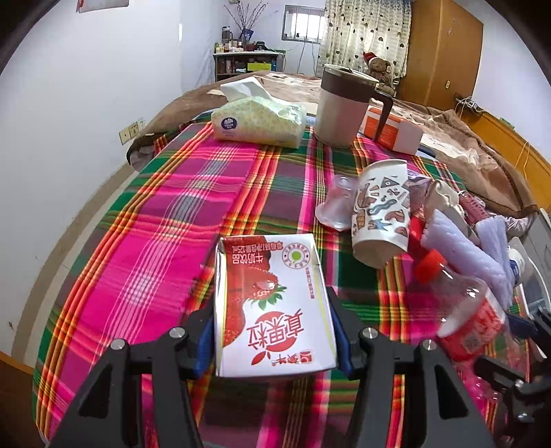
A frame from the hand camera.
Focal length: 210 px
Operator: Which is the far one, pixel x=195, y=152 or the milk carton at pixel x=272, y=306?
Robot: Pixel x=195, y=152
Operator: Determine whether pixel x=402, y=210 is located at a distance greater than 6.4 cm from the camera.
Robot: Yes
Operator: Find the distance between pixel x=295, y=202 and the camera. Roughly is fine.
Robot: Approximately 21 cm
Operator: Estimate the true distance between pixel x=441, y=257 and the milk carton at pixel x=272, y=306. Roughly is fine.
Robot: Approximately 15 cm
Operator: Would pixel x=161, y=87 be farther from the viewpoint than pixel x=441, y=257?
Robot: Yes
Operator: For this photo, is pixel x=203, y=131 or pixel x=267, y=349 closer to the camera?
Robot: Pixel x=267, y=349
